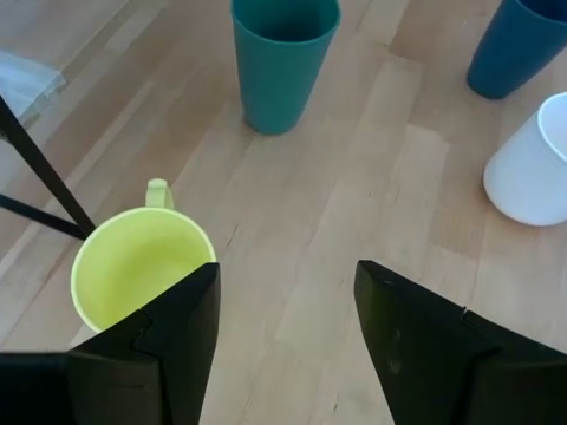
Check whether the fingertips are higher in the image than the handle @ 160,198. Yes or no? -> No.
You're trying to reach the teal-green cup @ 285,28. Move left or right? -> Right, that's it.
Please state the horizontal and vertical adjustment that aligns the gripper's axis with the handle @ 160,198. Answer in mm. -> Shift 70 mm left and 24 mm down.
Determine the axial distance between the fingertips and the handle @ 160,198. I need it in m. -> 0.157 m forward.
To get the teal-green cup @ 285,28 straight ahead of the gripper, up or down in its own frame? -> Move up.
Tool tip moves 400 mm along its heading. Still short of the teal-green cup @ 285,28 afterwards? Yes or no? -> no
